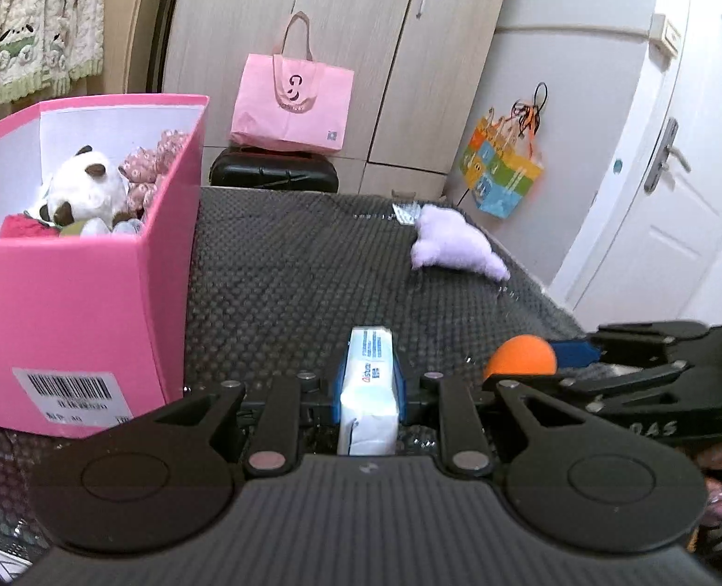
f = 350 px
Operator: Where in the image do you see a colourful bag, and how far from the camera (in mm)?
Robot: column 502, row 171, 819 mm
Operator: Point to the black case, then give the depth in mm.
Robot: column 274, row 171, 842 mm
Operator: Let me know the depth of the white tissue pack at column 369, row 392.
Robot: 104 mm.
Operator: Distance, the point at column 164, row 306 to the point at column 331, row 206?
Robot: 298 mm.
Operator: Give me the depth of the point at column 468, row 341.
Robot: 257 mm.
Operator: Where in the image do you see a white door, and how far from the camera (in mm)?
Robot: column 655, row 178, 611 mm
